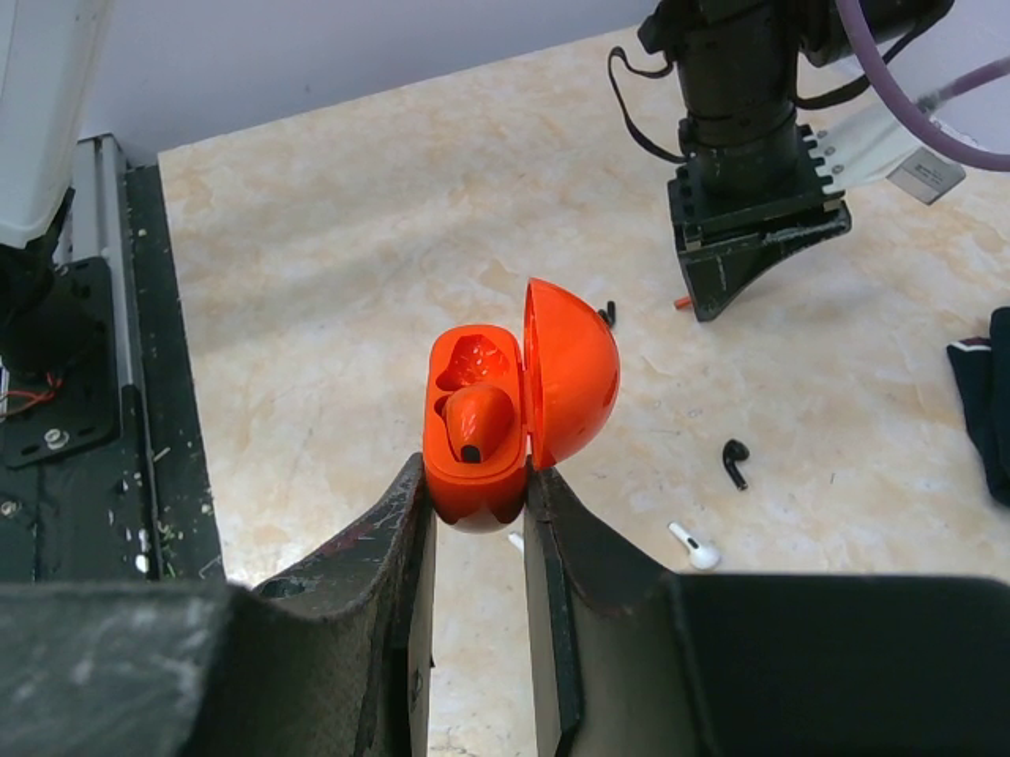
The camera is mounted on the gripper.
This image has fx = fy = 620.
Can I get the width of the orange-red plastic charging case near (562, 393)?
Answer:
Approx. 4.6 centimeters.
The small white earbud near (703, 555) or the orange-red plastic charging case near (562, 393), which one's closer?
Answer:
The orange-red plastic charging case.
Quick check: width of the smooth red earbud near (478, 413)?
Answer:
Approx. 1.3 centimeters.
